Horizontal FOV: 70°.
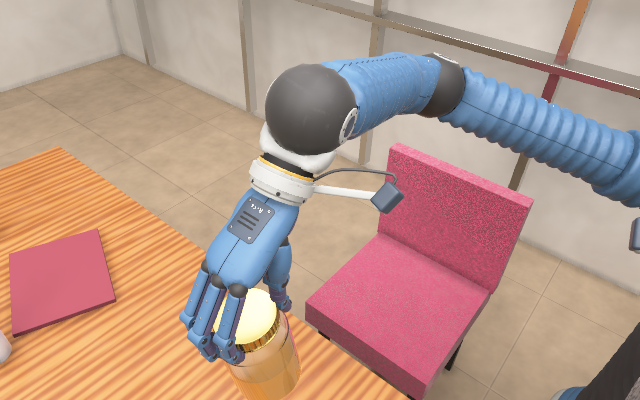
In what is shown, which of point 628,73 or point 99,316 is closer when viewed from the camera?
point 99,316

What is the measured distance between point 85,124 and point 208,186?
3.900 ft

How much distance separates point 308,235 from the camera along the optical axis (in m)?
2.406

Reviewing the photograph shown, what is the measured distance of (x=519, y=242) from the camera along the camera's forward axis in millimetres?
2411

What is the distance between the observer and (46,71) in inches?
146.71

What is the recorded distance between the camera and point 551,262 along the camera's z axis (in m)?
2.305

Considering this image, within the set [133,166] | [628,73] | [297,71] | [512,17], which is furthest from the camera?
[133,166]

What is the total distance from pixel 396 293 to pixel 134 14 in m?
3.388

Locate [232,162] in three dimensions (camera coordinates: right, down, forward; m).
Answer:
(-0.553, -0.237, 2.898)

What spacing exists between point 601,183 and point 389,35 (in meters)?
1.700

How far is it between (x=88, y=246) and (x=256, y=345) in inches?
37.21

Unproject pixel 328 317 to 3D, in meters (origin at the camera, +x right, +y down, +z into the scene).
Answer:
(0.026, 0.365, 1.422)

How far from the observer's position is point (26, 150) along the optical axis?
2936mm

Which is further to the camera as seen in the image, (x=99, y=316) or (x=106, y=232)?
(x=106, y=232)

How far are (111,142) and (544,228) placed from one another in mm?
2665

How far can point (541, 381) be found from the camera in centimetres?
180.5

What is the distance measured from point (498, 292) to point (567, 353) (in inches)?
14.58

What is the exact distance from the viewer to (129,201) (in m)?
1.406

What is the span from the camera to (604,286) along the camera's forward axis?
2193 millimetres

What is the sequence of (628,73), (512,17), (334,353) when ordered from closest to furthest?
(334,353) → (628,73) → (512,17)

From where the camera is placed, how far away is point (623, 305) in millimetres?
2108

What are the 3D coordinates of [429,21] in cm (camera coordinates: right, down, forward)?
(48.0, -78.2, 200.9)

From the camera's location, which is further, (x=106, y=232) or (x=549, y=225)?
(x=549, y=225)
